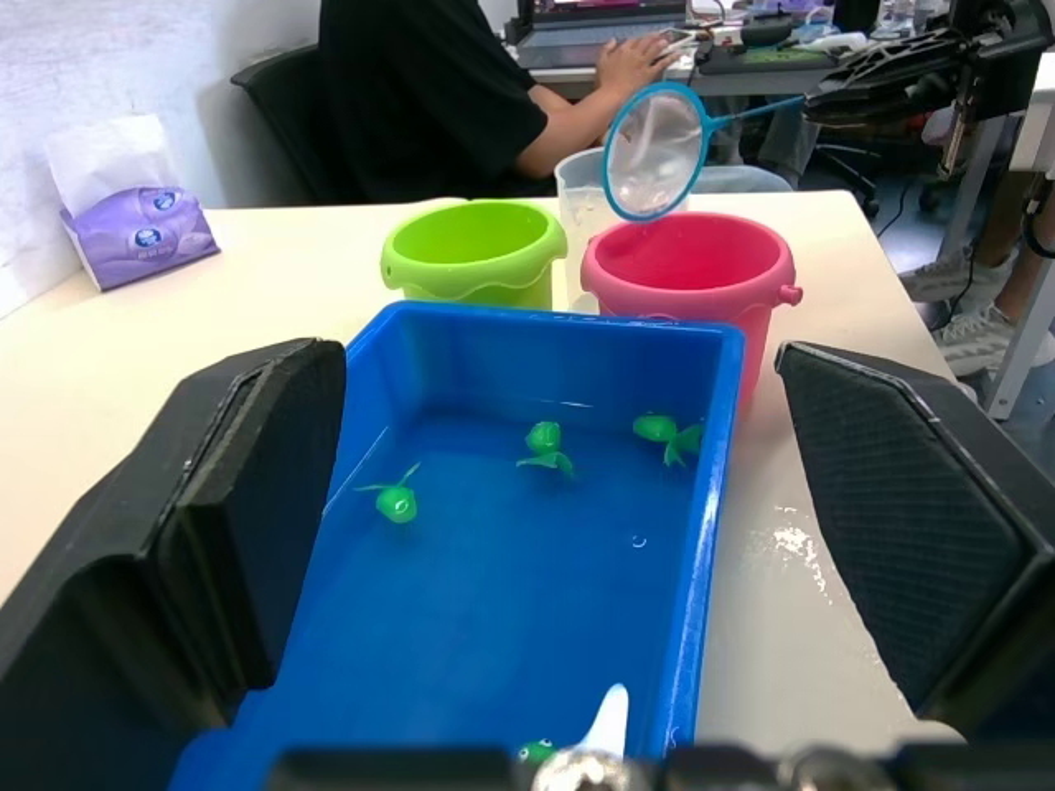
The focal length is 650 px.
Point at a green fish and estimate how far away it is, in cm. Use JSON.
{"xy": [650, 427], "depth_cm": 34.0}
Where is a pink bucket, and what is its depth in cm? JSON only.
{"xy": [689, 264], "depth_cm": 40.8}
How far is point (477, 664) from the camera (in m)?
0.258
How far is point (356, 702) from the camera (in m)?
0.252
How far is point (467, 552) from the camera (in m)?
0.305
